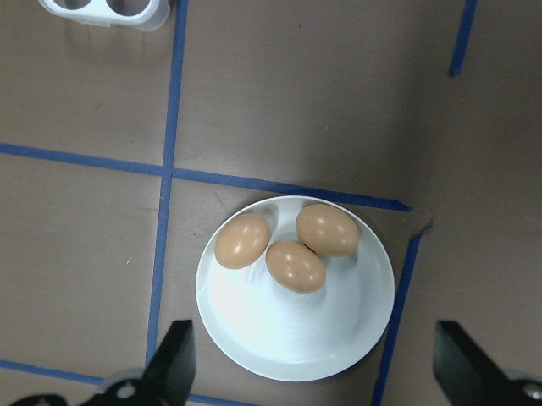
Question: Looking at this photo, what's the depth of the plate @ column 296, row 339, in centimeters? Roughly is fine. Answer in JSON.
Answer: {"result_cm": 38}

Question: How far away does the point at column 517, row 222 sit from the point where this was shot, in centimeters? Roughly is fine. Answer in JSON.
Answer: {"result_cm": 35}

Question: Find the distance between the point at column 281, row 288 and the camera. Give it in centimeters. Roughly is fine. Answer in JSON.
Answer: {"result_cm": 37}

Question: What's the distance from my viewpoint to the point at column 510, row 236, in centimeters? Roughly is fine. Answer in JSON.
Answer: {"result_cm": 36}

Question: What's the distance to the point at column 63, row 46 from the camera position, in centimeters? Roughly is fine. Answer in JSON.
Answer: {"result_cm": 35}

Question: For this image, determine the depth of the point at column 217, row 284. Give it in centimeters. Roughly is fine. Answer in JSON.
Answer: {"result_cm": 37}

Question: Calculate the distance from the plate @ column 296, row 339 to the point at column 480, row 215. Give it in centimeters. Roughly is fine. Answer in JSON.
Answer: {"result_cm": 21}

